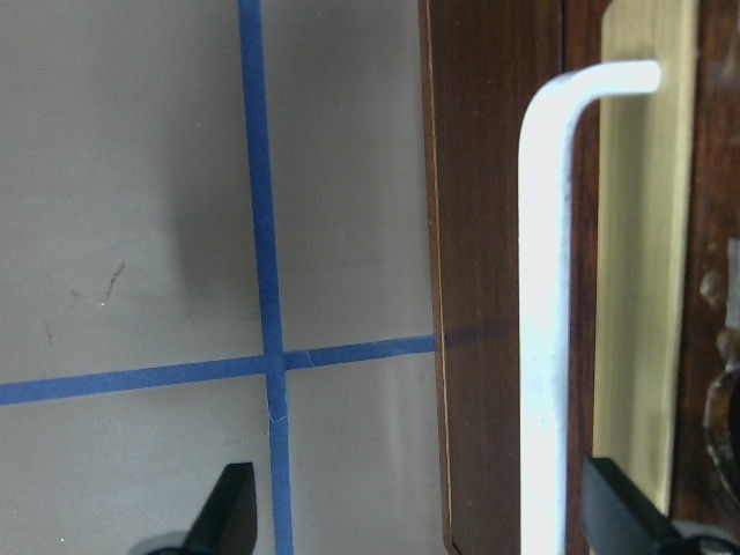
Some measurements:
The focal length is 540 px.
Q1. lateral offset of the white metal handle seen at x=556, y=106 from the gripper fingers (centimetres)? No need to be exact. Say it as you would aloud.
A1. right: three centimetres

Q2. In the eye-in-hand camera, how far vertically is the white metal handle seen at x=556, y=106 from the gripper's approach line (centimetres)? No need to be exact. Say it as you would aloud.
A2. up: ten centimetres

